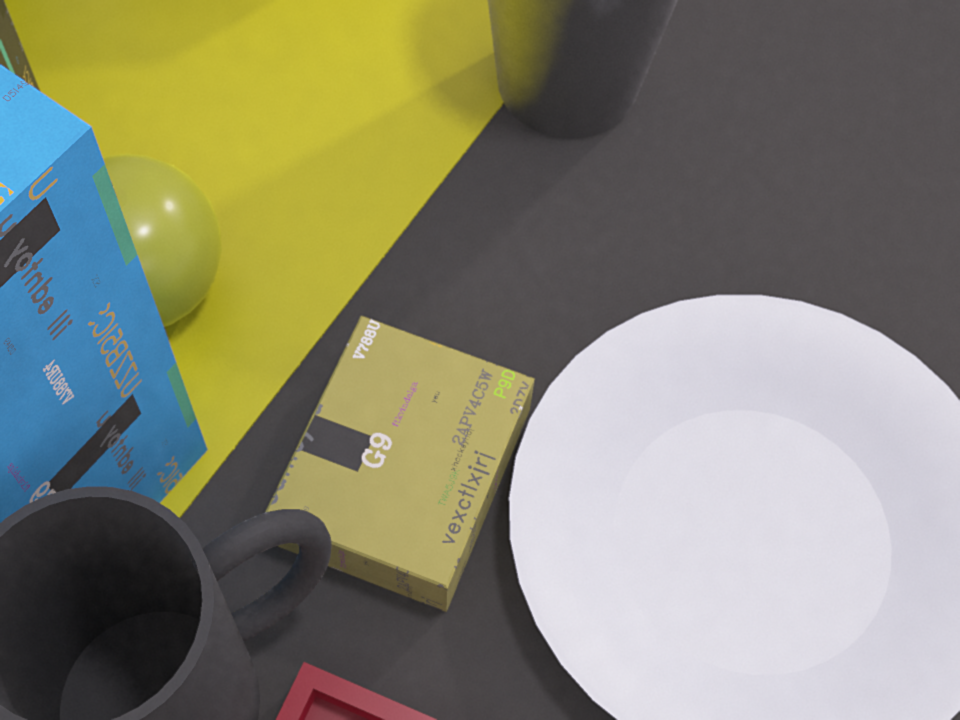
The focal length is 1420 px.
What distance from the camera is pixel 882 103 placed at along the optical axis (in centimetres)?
58.7

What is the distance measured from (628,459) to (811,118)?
17.5cm

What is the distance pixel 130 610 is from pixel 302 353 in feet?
0.372

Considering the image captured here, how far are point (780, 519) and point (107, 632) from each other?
23.4 cm

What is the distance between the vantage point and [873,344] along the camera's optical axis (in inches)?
20.14

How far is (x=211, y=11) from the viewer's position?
0.596m

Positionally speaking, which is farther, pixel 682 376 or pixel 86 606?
pixel 682 376

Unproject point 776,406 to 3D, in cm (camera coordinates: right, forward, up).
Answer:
(10.8, 51.8, -1.7)

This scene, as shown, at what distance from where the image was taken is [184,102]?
57.5 cm

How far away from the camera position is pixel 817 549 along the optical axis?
0.495 metres

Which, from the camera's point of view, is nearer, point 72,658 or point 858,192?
point 72,658

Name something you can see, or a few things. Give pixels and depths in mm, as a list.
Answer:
- mug [137,608]: 471 mm

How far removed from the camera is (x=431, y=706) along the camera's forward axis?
0.471 meters

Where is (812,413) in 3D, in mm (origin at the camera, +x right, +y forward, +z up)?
(121, 516, -19)

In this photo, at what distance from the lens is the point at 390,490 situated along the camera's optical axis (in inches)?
18.69

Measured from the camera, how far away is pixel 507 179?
0.565 metres

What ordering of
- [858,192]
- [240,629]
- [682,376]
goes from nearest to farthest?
[240,629], [682,376], [858,192]

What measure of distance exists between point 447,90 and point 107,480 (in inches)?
8.83
